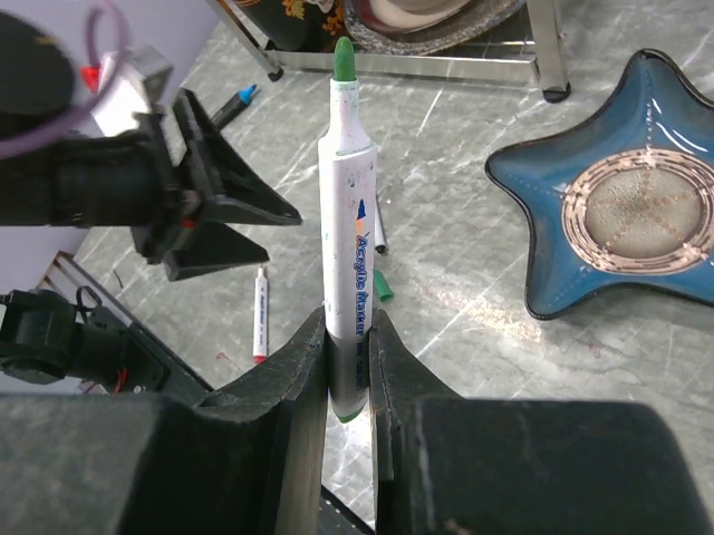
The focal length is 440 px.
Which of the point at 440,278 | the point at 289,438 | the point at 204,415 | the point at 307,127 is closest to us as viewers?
the point at 204,415

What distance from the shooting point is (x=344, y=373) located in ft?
0.407

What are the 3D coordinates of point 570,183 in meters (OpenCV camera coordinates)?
(0.165, -0.066, 0.350)

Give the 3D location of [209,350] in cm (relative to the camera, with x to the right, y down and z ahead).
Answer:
(-17.5, 9.5, 49.0)

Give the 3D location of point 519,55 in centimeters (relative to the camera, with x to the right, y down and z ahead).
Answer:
(14.9, -20.4, 42.2)

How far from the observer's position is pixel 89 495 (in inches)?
1.18

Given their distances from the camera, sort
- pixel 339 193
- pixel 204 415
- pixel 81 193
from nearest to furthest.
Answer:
pixel 204 415
pixel 339 193
pixel 81 193

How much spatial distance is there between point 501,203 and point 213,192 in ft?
0.790

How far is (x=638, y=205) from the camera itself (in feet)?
1.053

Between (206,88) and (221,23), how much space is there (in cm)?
15.0

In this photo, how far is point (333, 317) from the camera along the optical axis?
11.6cm

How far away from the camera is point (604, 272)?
1.026 ft

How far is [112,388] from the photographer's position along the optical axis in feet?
1.748

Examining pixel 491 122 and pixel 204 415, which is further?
pixel 491 122

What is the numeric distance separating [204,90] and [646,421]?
2.565 ft

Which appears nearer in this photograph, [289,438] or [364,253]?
[289,438]

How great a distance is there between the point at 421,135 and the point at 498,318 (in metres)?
0.211

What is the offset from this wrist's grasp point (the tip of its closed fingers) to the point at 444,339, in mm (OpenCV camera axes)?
(71, 43, 216)

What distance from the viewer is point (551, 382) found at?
315 millimetres

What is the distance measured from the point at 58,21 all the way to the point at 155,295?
0.430 meters

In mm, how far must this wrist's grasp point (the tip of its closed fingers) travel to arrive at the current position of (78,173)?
206

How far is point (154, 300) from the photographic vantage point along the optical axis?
1.871ft

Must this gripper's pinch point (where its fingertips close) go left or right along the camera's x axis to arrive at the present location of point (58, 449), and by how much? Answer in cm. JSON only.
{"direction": "left", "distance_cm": 1.7}

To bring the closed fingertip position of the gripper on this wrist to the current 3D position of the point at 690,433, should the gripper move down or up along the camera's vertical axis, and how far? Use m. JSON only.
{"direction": "down", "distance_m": 0.085}

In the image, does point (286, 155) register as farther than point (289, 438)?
Yes

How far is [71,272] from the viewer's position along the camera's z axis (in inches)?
27.37

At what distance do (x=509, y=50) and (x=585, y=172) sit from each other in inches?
6.30
